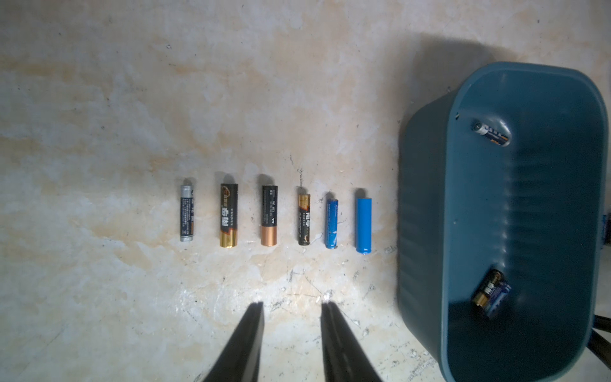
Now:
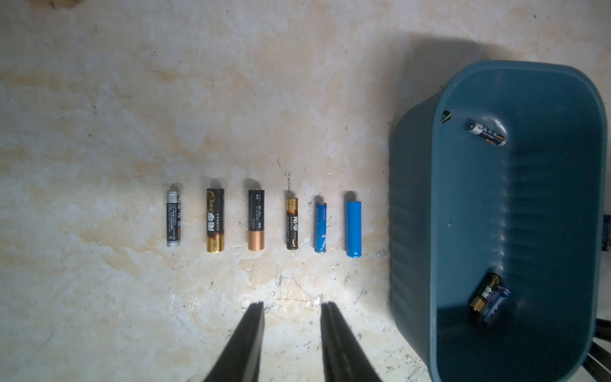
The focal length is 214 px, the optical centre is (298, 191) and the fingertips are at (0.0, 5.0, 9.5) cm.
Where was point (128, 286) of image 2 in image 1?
[140, 281]
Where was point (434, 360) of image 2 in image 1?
[444, 353]
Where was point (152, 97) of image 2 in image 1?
[166, 90]
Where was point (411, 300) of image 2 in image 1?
[421, 295]
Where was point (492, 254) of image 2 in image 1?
[494, 251]
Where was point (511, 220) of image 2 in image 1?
[513, 219]
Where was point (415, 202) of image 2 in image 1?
[427, 199]
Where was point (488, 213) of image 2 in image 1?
[491, 211]
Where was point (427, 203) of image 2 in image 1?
[441, 200]
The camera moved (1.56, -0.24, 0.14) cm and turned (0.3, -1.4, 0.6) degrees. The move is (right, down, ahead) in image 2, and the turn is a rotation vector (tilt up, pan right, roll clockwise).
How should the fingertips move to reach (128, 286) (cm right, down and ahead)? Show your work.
Same point in image 1: (140, 281)
Lens distortion: small
Corrected for the turn = (140, 281) rotated by (-0.3, 1.4, -0.6) degrees = (149, 282)
Disparity in x = 149 - 128 = 21 px
Pixels from centre = 149 - 298 = -149 px
Depth = (focal length · move right - pixels from centre · move ahead) / disparity = (214 · 1.56 - (-149) · 0.14) / 21 = (333.84 - (-20.86)) / 21 = 354.7 / 21 = 16.9 cm
Right of the camera ≈ -13.4 cm
Down from the camera ≈ 7.0 cm
From the fingertips = (right, down, depth) - fingertips = (-13.4, 7.0, 16.9) - (0.0, 5.0, 9.5) = (-13.4, 2.0, 7.4) cm
Between the fingers? no
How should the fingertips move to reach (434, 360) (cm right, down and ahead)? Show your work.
Same point in image 1: (444, 353)
Lens distortion: small
Corrected for the turn = (444, 353) rotated by (-0.3, 1.4, -0.6) degrees = (454, 356)
Disparity in x = 454 - 434 = 20 px
Pixels from centre = 454 - 298 = 156 px
Depth = (focal length · move right - pixels from centre · move ahead) / disparity = (214 · 1.56 - 156 · 0.14) / 20 = (333.84 - 21.84) / 20 = 312 / 20 = 15.6 cm
Right of the camera ≈ 10.0 cm
Down from the camera ≈ 11.6 cm
From the fingertips = (right, down, depth) - fingertips = (10.0, 11.6, 15.6) - (0.0, 5.0, 9.5) = (10.0, 6.6, 6.1) cm
Between the fingers? no
